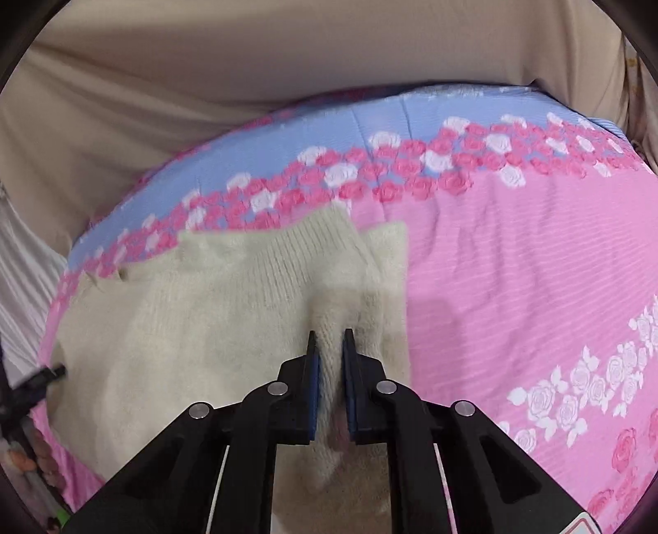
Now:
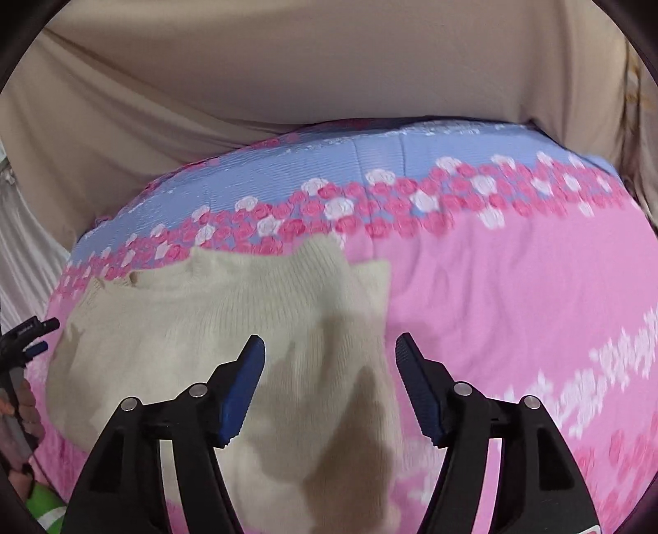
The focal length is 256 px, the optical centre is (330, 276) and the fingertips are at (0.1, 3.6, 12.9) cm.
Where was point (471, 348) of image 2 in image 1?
[510, 320]
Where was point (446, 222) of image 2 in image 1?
[463, 181]
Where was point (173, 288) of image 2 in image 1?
[163, 277]
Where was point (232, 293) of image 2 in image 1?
[223, 276]
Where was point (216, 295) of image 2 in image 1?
[206, 280]
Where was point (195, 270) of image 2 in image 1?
[184, 256]
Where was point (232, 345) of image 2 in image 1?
[224, 331]
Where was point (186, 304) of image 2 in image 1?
[176, 293]
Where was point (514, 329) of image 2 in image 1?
[553, 296]
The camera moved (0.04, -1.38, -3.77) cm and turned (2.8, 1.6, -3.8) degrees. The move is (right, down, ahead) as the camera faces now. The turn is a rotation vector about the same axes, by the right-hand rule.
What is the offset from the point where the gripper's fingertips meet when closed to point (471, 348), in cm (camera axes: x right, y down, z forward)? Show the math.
Match in image 1: (510, 320)
Lens distortion: too large to triangulate
Estimated depth ≈ 17.6 cm
Right of the camera ≈ 11.3 cm
Down from the camera ≈ 5.8 cm
Offset = (right, down, depth) − fingertips = (11.3, 5.8, 17.6) − (0.1, 3.6, 12.9) = (11.2, 2.2, 4.7) cm
Would closing now pinch that exact spot? no
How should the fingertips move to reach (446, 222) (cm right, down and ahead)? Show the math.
Match in image 1: (463, 181)
Lens distortion: too large to triangulate
Estimated depth ≈ 25.2 cm
Right of the camera ≈ 12.5 cm
Down from the camera ≈ -5.8 cm
Offset = (right, down, depth) − fingertips = (12.5, -5.8, 25.2) − (0.1, 3.6, 12.9) = (12.4, -9.4, 12.3) cm
Would closing now pinch that exact spot? no
